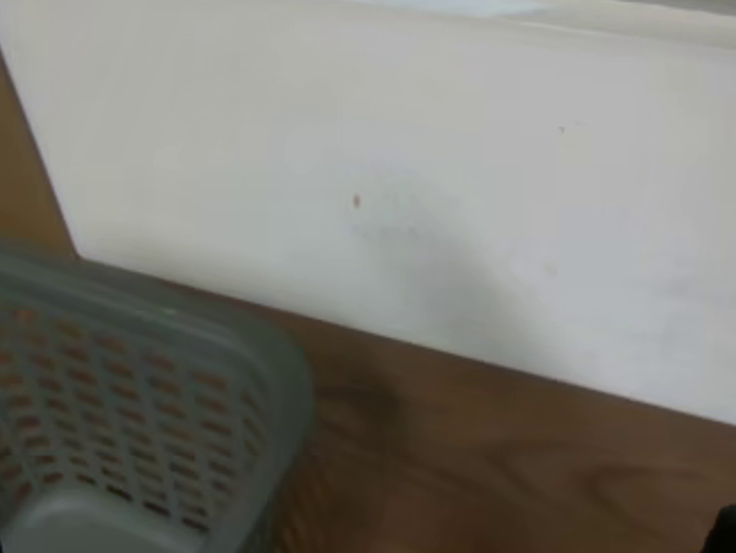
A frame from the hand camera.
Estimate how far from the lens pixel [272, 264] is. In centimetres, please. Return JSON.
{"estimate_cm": 75.7}
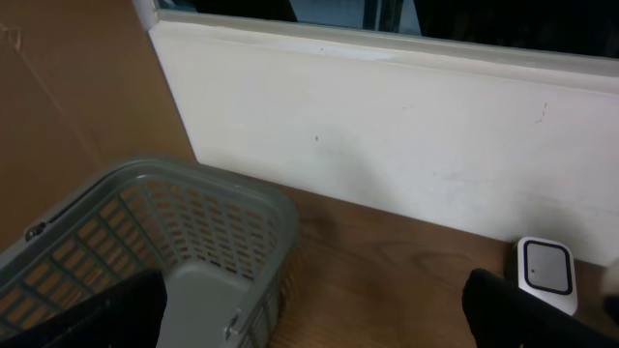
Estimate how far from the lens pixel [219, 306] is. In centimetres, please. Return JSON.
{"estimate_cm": 56.5}
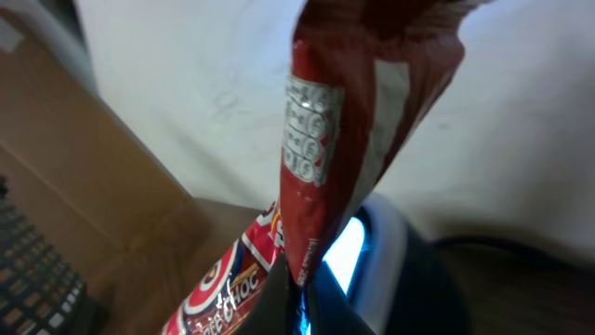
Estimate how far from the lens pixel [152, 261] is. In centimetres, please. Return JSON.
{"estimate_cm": 56.0}
